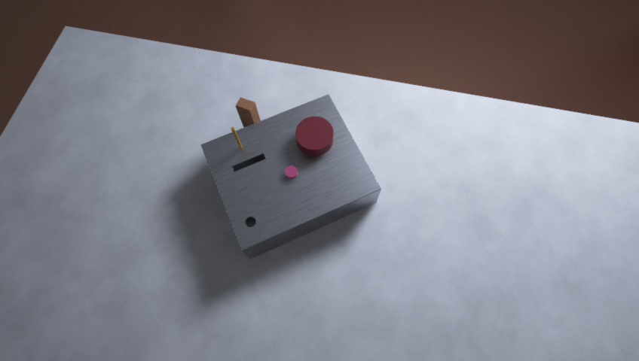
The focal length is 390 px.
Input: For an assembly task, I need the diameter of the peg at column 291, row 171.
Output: Approximately 1.6cm
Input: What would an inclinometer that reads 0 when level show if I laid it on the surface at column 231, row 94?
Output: Approximately 0°
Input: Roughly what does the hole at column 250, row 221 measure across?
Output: Approximately 1.4cm
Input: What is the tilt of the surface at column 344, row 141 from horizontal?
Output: Approximately 0°
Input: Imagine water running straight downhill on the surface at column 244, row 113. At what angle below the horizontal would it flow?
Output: Approximately 89°
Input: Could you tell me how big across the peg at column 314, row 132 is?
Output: Approximately 5.0cm
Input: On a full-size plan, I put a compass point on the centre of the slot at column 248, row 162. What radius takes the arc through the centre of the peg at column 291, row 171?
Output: Approximately 5.9cm
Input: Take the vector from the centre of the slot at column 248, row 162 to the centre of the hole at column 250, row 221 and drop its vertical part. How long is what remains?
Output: Approximately 8.2cm
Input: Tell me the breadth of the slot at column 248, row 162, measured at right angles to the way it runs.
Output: Approximately 0.9cm
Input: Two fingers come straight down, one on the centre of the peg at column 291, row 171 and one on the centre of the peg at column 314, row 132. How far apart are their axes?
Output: Approximately 5.8cm
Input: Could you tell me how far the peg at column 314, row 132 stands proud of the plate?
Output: Approximately 1.9cm
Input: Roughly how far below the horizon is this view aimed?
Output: Approximately 68°
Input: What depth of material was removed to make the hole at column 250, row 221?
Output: Approximately 1.9cm
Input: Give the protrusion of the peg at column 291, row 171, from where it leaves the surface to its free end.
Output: Approximately 0.6cm
